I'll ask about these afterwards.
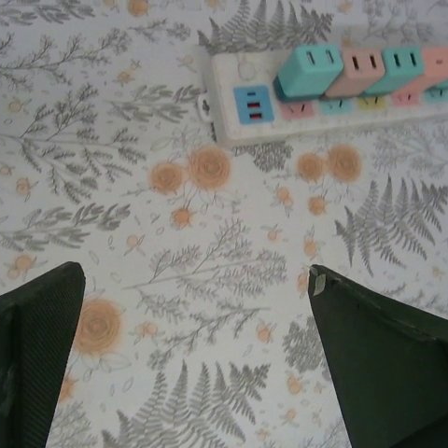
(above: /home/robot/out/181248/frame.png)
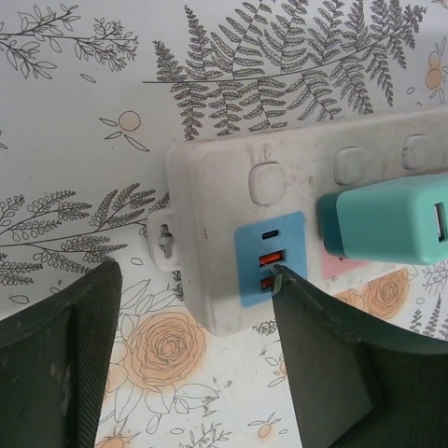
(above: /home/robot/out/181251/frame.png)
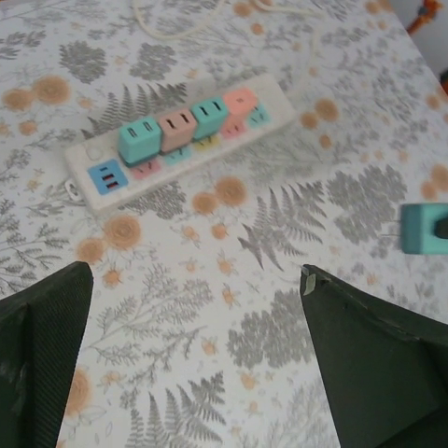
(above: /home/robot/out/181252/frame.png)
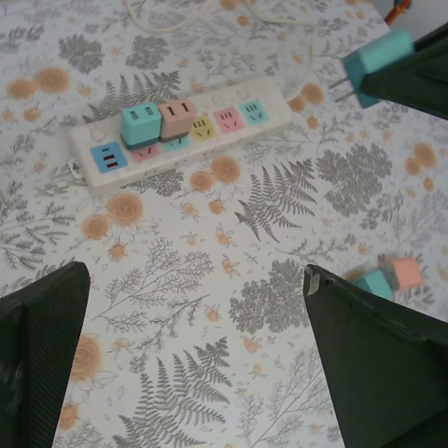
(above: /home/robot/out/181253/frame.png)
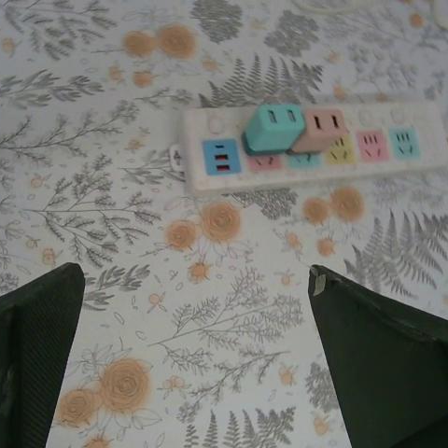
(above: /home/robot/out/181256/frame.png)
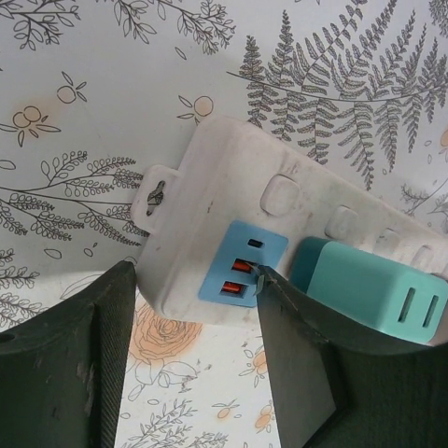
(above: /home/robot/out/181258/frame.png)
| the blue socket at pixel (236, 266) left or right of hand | Right. |
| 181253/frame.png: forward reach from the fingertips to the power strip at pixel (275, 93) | 39.7 cm. |
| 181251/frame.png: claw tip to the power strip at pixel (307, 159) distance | 6.4 cm. |
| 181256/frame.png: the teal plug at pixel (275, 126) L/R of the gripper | Right. |
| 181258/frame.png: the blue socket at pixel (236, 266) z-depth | 14.3 cm. |
